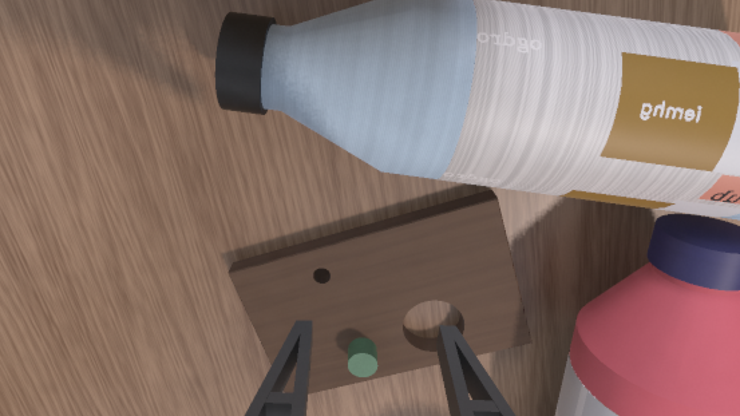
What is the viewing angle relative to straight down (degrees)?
23

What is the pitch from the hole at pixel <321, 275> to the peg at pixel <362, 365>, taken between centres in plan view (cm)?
4.1

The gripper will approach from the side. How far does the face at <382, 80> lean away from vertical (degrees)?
65

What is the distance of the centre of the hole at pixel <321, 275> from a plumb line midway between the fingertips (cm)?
3.5

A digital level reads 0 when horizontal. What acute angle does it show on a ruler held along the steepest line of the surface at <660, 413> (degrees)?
36

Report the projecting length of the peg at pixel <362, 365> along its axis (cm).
1.0

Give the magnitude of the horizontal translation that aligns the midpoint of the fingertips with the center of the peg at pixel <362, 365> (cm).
6.7

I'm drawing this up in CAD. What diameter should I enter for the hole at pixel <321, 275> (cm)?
0.7

